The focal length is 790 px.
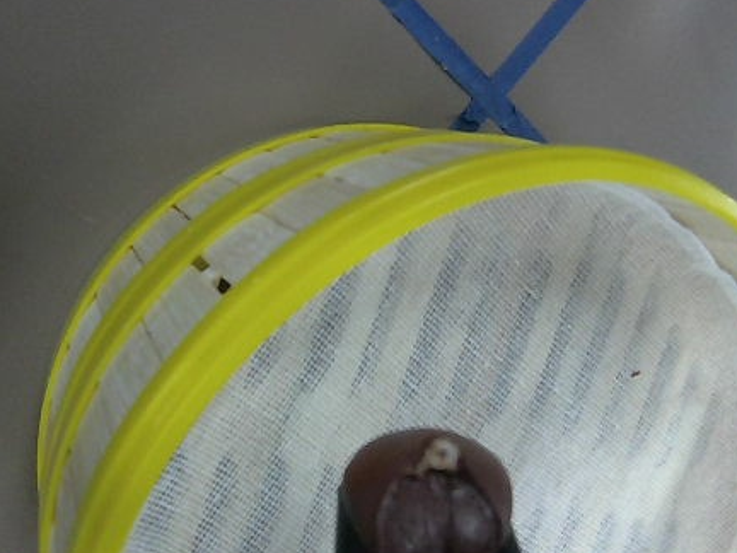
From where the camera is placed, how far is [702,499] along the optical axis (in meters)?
0.263

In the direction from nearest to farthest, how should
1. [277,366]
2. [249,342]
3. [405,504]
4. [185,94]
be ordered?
[405,504] → [249,342] → [277,366] → [185,94]

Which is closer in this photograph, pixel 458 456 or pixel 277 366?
pixel 458 456

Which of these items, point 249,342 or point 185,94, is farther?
point 185,94

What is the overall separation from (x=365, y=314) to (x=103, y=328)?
70 mm

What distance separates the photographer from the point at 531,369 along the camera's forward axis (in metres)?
0.228

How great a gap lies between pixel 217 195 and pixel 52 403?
3.46 inches

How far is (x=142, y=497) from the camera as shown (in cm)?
15.4

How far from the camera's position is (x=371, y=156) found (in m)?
0.203

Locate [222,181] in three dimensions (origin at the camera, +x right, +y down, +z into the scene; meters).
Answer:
(-0.045, -0.029, 0.241)

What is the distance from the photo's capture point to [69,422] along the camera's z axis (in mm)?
200

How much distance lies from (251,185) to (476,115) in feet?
0.376

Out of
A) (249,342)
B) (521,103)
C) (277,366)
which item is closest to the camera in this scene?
(249,342)

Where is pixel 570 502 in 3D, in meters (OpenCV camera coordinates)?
(0.063, 0.070, 0.248)

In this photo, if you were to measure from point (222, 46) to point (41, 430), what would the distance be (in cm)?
13.8

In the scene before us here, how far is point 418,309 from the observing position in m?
0.206

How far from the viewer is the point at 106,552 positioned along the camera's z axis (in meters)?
0.156

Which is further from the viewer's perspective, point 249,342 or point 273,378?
point 273,378

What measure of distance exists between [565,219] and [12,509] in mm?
201

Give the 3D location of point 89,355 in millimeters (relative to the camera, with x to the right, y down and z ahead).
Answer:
(-73, 21, 206)

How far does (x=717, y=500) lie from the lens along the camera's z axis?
26.4cm

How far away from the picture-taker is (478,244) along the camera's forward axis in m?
0.206

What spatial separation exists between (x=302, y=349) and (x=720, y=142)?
242 millimetres
